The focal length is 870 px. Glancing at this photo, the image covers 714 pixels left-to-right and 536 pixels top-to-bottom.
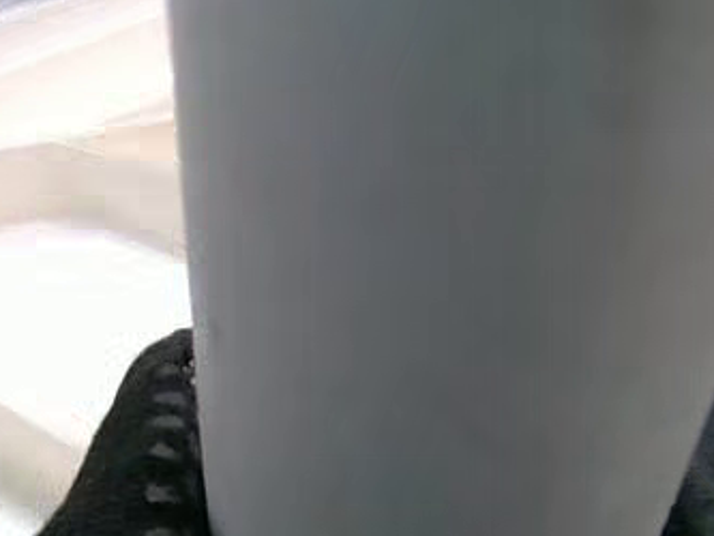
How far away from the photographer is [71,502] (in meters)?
0.062

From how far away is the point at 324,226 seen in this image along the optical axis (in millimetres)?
50

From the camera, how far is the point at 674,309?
0.051 metres

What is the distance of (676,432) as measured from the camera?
0.174 ft

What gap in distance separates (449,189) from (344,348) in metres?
0.011

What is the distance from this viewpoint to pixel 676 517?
2.53 inches

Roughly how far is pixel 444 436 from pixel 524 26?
23 mm

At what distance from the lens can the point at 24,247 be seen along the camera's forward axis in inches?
10.42

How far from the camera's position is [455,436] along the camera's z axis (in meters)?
0.050

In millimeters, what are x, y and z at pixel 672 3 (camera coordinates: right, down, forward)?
(16, -14, 46)

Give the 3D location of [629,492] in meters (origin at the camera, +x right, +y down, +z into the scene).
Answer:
(0.017, 0.014, 0.054)

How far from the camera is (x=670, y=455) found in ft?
0.176

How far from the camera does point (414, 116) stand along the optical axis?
50mm

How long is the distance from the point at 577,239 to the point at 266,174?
0.060 feet

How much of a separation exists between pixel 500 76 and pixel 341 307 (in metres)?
0.015

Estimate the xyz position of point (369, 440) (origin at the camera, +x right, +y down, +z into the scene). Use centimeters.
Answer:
(0.1, 1.0, 5.1)
